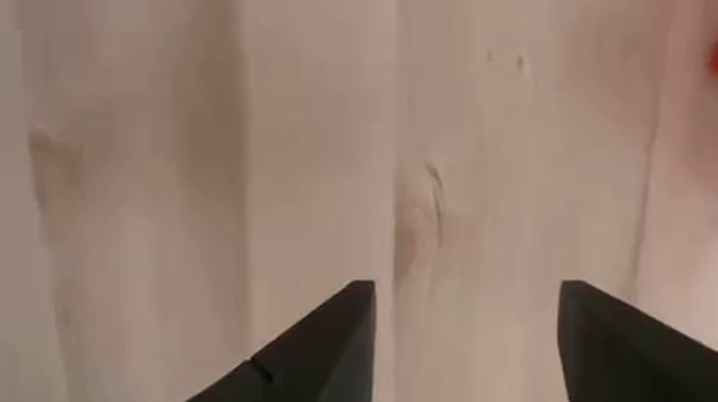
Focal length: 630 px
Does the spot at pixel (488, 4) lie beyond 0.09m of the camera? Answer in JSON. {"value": true}
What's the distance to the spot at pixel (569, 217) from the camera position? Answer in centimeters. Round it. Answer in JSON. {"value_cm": 20}
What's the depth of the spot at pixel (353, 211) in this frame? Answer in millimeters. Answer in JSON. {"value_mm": 183}
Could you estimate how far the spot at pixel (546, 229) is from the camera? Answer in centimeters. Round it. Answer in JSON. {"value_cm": 20}
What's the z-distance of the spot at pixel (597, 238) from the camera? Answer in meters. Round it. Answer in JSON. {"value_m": 0.21}
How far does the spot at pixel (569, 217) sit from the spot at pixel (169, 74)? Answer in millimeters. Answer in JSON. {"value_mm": 129}
